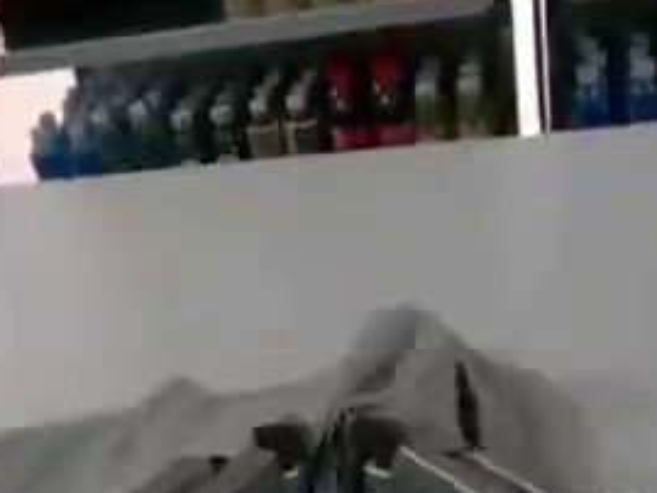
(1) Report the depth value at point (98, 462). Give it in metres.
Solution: 0.33 metres
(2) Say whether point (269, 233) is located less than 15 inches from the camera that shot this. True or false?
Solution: false
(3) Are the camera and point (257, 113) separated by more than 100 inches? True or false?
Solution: false
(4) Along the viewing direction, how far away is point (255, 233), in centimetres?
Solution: 51 centimetres
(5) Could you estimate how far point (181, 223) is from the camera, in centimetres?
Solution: 54 centimetres
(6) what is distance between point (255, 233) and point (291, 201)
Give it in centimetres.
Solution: 4 centimetres
